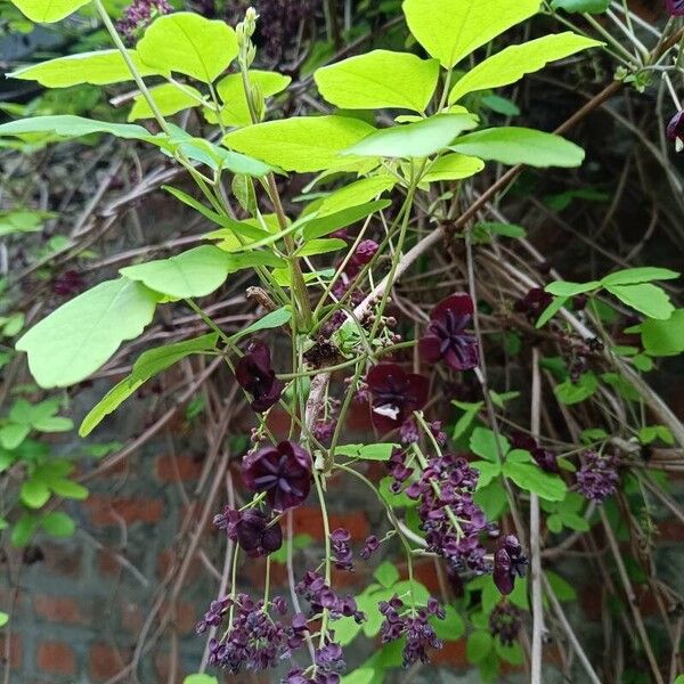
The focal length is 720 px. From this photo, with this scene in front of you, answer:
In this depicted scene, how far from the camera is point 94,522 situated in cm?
163

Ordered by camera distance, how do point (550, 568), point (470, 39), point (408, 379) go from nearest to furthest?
point (470, 39)
point (408, 379)
point (550, 568)

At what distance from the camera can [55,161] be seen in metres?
1.79

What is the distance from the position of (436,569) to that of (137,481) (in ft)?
2.39

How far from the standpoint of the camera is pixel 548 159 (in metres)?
0.31

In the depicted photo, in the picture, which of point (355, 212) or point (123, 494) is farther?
point (123, 494)

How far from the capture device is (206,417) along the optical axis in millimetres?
1474

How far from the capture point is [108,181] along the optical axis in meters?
1.51

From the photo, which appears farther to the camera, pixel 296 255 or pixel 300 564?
pixel 300 564

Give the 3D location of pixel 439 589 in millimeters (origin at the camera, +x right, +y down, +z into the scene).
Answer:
(170, 432, 1246)

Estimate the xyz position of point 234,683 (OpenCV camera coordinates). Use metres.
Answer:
(-0.21, 0.67, 1.41)

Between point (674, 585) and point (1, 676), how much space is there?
1515 millimetres

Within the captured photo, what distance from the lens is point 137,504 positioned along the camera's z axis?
5.20ft

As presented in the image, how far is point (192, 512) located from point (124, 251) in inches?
25.4

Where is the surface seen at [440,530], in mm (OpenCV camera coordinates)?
(60, 115, 437)

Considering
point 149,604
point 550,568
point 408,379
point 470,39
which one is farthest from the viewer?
point 149,604

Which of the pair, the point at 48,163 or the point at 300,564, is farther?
the point at 48,163

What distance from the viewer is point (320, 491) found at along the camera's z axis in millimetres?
458

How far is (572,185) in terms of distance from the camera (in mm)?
1355

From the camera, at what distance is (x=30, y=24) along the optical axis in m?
1.51

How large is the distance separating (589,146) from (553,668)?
0.93 metres

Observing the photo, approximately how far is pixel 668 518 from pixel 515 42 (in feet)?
2.77

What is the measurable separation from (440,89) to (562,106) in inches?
16.1
